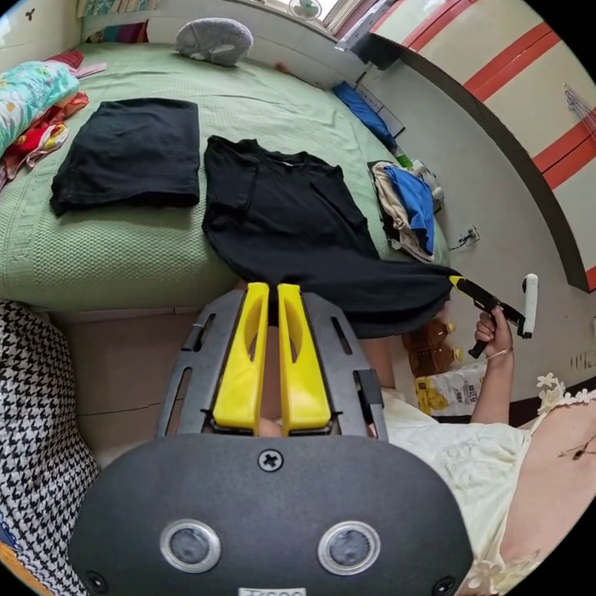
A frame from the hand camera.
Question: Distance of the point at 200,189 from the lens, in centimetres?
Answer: Estimated at 45.0 centimetres.

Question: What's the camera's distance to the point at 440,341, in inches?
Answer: The point at 440,341 sits about 52.7 inches away.

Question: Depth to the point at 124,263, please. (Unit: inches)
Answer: 13.0 inches, roughly.

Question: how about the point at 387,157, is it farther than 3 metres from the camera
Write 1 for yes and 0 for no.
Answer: 0

